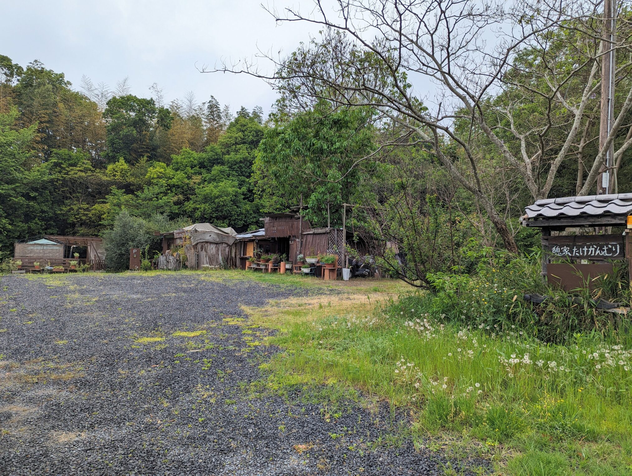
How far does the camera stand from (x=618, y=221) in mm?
3369

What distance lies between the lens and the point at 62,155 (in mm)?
22344

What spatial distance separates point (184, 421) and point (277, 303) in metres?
4.69

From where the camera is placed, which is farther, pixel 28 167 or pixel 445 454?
pixel 28 167

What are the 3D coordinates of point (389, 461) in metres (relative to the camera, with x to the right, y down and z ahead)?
(0.39, 1.18, 1.84)

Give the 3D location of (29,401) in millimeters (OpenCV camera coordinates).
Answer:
(-2069, 1182, 2510)

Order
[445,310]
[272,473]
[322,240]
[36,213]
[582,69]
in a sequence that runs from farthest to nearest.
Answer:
1. [36,213]
2. [322,240]
3. [582,69]
4. [445,310]
5. [272,473]

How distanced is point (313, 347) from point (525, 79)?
6.58 meters

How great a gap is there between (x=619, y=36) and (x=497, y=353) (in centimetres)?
494

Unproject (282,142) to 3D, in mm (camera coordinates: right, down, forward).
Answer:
(-1296, -3725, 13594)

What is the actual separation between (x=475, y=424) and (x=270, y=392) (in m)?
1.47

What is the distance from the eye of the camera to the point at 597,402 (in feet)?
7.30

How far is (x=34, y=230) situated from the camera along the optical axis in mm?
19391

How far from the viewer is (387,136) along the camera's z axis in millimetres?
8922

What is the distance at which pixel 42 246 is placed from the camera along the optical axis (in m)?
16.2

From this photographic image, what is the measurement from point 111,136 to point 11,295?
22068mm

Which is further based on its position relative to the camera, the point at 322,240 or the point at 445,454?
the point at 322,240

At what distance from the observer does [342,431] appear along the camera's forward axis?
2158 mm

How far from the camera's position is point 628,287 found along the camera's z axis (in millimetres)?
3359

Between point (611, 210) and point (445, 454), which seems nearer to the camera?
point (445, 454)

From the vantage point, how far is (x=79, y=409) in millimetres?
2406

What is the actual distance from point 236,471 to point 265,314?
410 cm

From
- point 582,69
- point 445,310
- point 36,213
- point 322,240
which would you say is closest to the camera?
point 445,310
